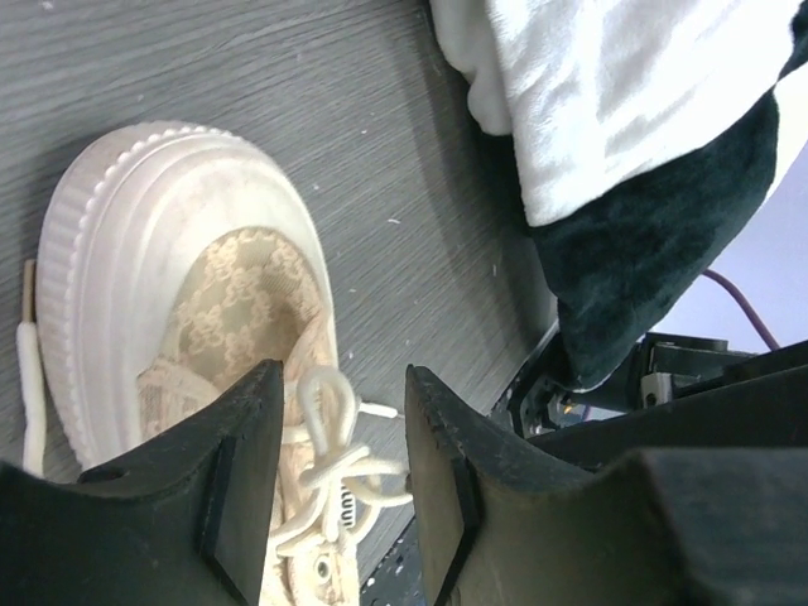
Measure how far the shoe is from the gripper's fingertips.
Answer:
Around 52 mm.
